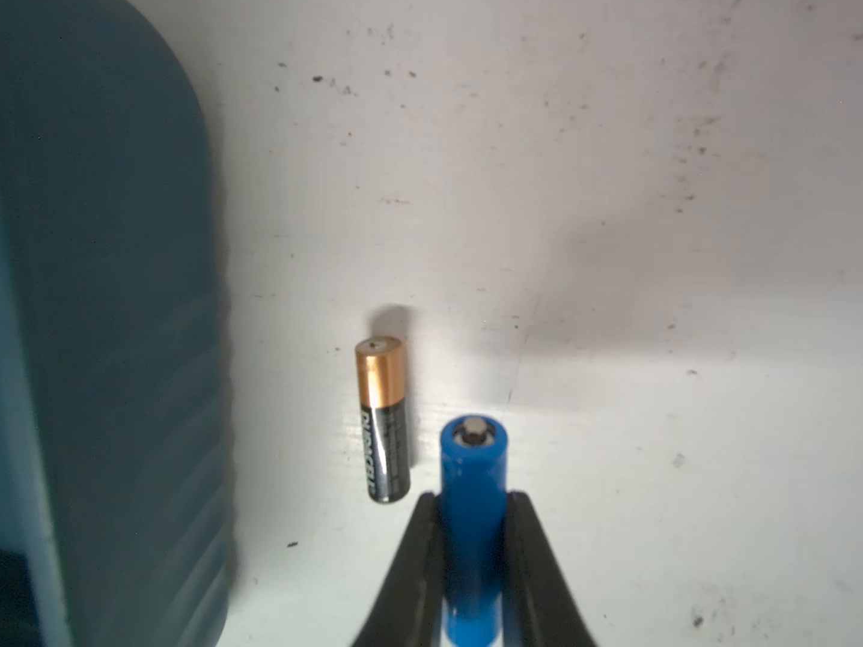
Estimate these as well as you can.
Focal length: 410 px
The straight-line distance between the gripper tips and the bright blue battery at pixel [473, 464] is 2.5 cm.
